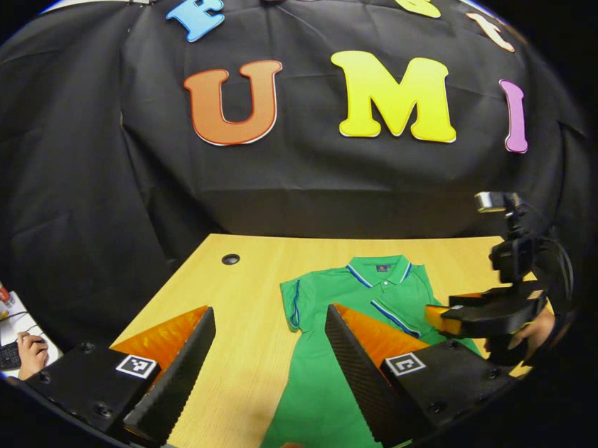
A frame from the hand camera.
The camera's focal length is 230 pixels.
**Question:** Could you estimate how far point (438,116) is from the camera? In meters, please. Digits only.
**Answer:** 0.476

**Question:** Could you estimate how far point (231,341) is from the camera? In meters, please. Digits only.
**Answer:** 0.355

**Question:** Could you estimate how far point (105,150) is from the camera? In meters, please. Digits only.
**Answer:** 0.465

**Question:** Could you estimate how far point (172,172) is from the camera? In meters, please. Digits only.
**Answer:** 0.618

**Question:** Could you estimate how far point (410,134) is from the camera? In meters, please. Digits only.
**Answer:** 0.522

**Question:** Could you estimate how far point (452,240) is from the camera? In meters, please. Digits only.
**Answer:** 0.637

